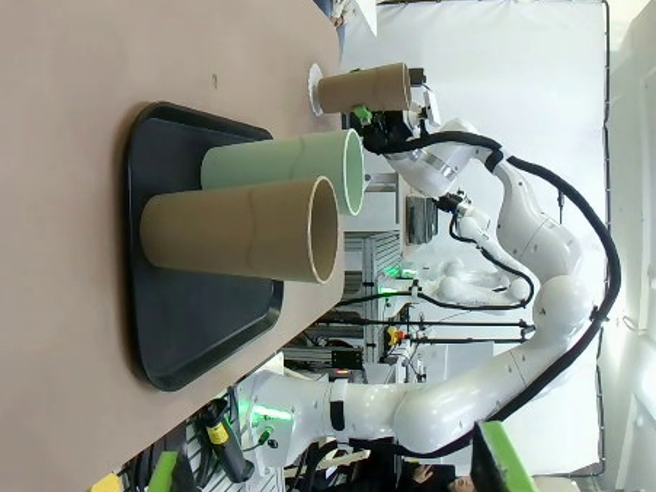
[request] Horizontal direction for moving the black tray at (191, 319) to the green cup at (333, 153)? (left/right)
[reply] Right
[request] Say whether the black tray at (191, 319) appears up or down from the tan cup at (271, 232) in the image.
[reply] Down
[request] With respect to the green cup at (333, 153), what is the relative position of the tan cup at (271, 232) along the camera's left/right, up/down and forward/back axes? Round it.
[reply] 0.04m to the left, 0.08m down, 0.09m back
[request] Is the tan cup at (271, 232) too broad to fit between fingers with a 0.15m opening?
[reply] No
